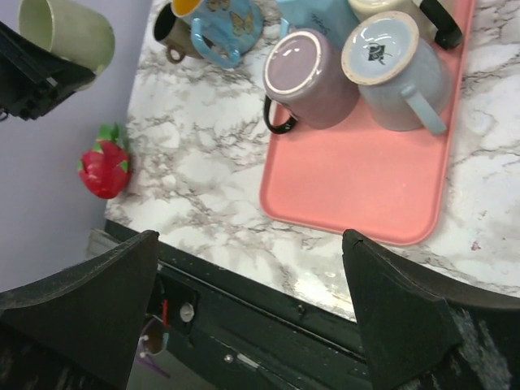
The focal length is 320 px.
> which is farther from the gripper fingertips, the blue mug seen at x=231, y=23 or the round purple mug seen at x=304, y=76?
blue mug
> Is the pink plastic tray seen at x=358, y=175 left or right of the fingertips from this viewpoint?
right
> Which way, up or down in the image, would the pink plastic tray seen at x=358, y=175 have to slide to end up at the blue mug seen at x=231, y=23?
up
